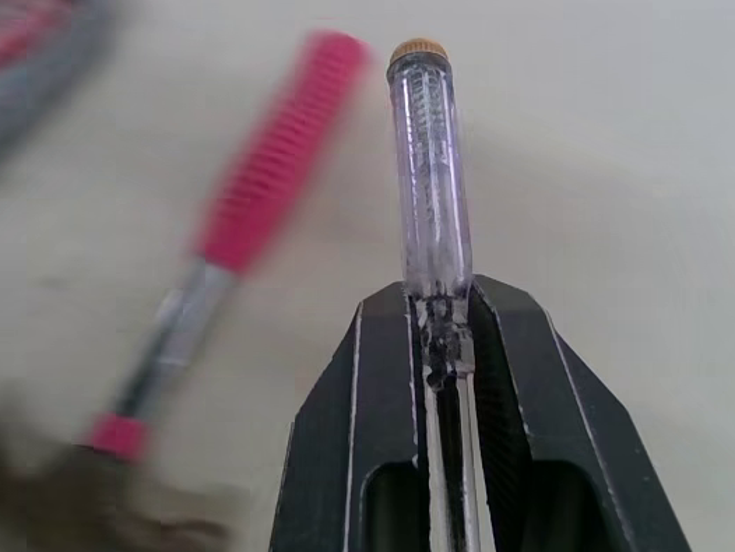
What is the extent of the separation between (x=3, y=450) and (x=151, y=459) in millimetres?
33

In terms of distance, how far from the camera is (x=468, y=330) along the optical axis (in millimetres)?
87

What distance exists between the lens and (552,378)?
2.59 inches

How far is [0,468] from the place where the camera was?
12.3cm

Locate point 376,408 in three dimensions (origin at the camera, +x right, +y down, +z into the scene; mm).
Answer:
(1, 15, 64)

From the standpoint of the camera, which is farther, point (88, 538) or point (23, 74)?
point (23, 74)

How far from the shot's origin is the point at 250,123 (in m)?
0.184

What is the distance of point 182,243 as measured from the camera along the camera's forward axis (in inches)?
6.32

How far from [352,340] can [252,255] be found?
90 mm

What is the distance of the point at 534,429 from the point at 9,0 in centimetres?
21.4

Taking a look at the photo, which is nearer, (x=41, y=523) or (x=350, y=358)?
(x=350, y=358)

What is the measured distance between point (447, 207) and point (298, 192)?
0.275ft

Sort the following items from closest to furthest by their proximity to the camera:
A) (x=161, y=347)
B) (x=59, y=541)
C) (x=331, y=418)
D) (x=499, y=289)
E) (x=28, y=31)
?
(x=331, y=418), (x=499, y=289), (x=59, y=541), (x=161, y=347), (x=28, y=31)

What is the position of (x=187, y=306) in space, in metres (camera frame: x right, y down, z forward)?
(-0.049, 0.008, 0.150)

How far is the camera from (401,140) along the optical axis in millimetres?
103

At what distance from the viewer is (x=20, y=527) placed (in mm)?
117

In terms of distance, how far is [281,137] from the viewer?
17.1cm

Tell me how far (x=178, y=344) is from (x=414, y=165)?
8.3cm

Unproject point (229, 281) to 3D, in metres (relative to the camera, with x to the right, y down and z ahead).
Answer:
(-0.038, 0.001, 0.154)

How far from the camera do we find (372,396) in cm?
6.5

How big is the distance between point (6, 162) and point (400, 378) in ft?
0.540

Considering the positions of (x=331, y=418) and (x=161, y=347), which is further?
(x=161, y=347)

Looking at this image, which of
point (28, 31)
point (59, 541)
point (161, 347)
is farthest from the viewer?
point (28, 31)
